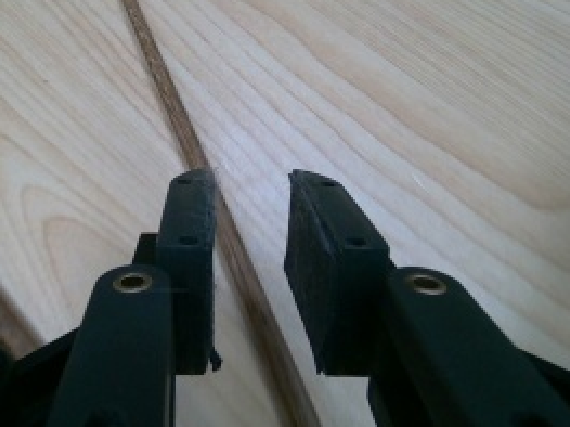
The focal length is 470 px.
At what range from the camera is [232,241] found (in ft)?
0.465

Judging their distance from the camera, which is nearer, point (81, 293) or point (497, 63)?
point (81, 293)

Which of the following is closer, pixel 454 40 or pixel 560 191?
pixel 560 191

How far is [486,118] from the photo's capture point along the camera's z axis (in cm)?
17.3

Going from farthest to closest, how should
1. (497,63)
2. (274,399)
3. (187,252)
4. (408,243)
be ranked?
(497,63), (408,243), (274,399), (187,252)

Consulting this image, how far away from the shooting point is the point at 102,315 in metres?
0.060

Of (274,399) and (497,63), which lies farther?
(497,63)

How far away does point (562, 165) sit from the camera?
0.167m

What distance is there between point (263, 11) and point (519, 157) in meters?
0.107

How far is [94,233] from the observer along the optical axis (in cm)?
13.7

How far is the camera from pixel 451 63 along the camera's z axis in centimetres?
18.4

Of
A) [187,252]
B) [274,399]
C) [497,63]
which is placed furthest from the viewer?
[497,63]

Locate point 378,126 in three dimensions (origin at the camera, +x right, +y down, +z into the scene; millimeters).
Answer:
(31, -30, 167)

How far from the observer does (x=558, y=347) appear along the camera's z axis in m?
0.140

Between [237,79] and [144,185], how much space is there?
5.4 cm

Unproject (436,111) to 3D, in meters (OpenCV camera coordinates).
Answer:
(0.052, -0.036, 0.172)

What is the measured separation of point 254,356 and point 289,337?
0.036ft

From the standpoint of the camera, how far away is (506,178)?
163 millimetres

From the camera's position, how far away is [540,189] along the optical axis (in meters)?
0.162

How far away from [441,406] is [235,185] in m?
0.104

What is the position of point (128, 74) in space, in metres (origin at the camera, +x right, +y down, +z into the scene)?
(-0.058, -0.051, 0.166)

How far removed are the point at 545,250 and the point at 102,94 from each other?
0.496ft

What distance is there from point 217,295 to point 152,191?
0.040 meters
